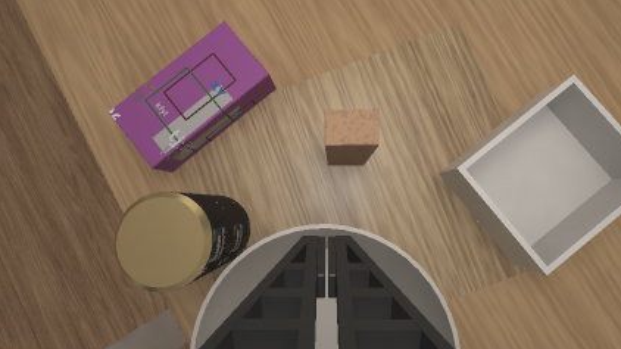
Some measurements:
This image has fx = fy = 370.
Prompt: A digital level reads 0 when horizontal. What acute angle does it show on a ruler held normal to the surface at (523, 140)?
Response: 90°

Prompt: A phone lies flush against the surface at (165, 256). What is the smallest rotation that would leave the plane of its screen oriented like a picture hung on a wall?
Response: 90°

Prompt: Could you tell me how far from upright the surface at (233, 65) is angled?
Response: 90°

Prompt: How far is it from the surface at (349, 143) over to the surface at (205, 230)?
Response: 110 millimetres

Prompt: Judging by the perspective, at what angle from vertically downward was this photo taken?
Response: 6°

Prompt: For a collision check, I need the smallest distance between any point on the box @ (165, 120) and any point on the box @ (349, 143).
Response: 76 millimetres

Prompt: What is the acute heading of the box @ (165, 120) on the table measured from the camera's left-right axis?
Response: 39°

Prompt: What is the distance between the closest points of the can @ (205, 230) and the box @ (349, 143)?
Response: 91 millimetres

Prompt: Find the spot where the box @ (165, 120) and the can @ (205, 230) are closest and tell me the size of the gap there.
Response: 40 millimetres

